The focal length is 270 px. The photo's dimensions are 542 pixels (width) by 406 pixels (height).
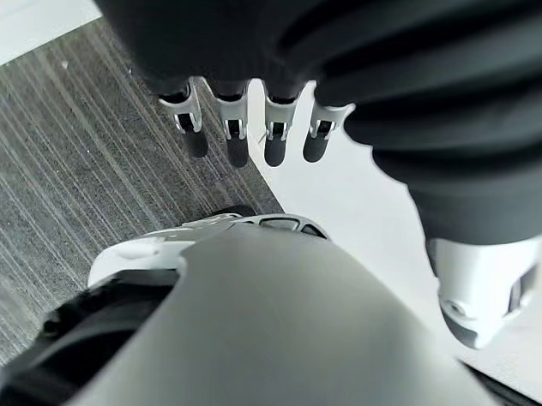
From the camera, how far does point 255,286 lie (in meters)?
0.097

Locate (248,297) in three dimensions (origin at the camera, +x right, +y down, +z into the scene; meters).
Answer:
(-0.008, 0.033, 0.091)

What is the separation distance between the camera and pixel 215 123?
0.636 m

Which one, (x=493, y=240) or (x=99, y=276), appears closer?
(x=493, y=240)

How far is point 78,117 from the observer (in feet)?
1.914

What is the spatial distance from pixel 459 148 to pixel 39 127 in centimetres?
73.5

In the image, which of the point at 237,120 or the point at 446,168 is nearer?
the point at 446,168

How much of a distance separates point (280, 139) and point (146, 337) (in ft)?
0.398

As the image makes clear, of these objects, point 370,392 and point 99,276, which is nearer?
point 370,392

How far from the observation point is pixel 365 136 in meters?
0.075

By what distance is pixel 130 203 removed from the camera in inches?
23.56

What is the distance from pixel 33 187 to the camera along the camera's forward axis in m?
0.564

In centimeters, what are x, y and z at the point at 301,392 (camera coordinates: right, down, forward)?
(0.8, 4.7, 6.3)

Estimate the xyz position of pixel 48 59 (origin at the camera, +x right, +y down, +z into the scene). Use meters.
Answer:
(-0.454, -0.292, 0.574)

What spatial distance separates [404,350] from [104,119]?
0.684m

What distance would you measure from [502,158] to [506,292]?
0.217 ft

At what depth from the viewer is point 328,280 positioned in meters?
0.107

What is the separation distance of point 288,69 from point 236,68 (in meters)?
0.014

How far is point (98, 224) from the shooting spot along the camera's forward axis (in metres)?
0.585

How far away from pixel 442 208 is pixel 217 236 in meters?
0.091

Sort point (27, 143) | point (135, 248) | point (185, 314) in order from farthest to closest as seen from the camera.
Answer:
1. point (27, 143)
2. point (135, 248)
3. point (185, 314)

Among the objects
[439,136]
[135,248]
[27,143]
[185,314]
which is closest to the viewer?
[439,136]

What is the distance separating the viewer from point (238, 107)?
5.59 inches
